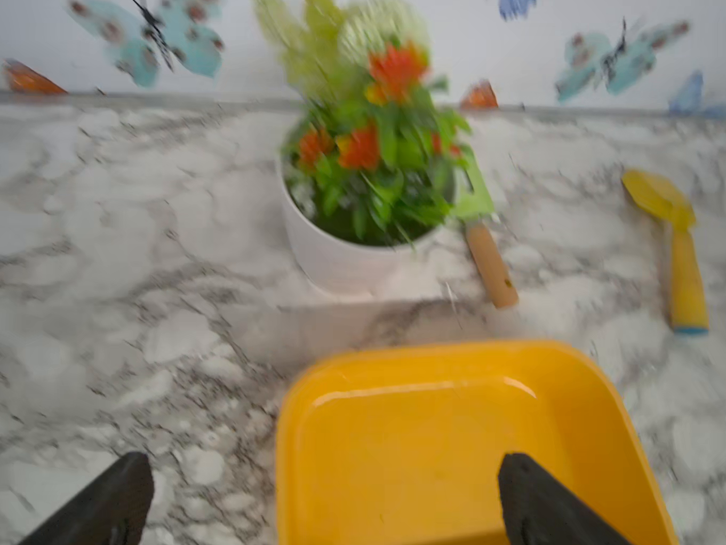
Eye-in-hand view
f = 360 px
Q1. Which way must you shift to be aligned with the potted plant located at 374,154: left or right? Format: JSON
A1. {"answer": "right"}

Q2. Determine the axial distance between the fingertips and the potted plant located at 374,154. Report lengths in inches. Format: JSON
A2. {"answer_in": 6.2}

